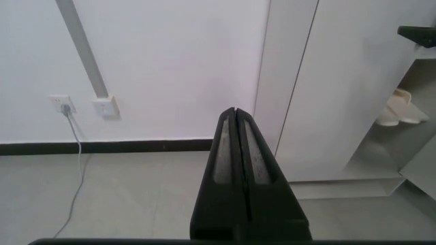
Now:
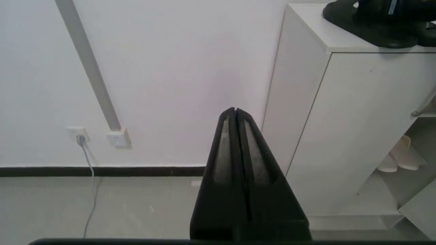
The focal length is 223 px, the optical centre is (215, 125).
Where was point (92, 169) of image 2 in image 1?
[80, 144]
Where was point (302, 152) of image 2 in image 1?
[299, 94]
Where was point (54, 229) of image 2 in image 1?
[38, 206]
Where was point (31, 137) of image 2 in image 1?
[12, 108]
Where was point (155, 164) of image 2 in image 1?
[146, 138]
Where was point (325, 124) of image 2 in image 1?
[321, 56]
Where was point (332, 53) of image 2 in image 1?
out of view
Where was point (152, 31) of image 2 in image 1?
out of view
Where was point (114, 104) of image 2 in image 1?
[99, 66]
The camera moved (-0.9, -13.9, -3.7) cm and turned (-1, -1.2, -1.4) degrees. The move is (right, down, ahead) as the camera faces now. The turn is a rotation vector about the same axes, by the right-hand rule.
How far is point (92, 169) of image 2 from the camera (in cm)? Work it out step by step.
Same point in image 1: (80, 144)
Lens distortion: small
With the camera's turn undone = (80, 144) rotated by (1, 1.2, 1.4) degrees = (86, 137)
Disparity in y = 137 - 169 = -32 px
Pixels from centre = 137 - 125 = 12 px
Depth = (focal length * move down - pixels from centre * move ahead) / disparity = (223 * (-13.9) - 12 * (-3.7)) / (-32) = (-3099.7 - (-44.4)) / (-32) = -3055.3 / (-32) = 95.5 cm
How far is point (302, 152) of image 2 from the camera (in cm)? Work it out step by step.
Same point in image 1: (299, 94)
Lens distortion: small
With the camera's turn undone = (299, 94) rotated by (1, 1.2, 1.4) degrees = (305, 92)
Disparity in y = 92 - 152 = -60 px
Pixels from centre = 92 - 125 = -33 px
Depth = (focal length * move down - pixels from centre * move ahead) / disparity = (223 * (-13.9) - (-33) * (-3.7)) / (-60) = (-3099.7 - 122.1) / (-60) = -3221.8 / (-60) = 53.7 cm
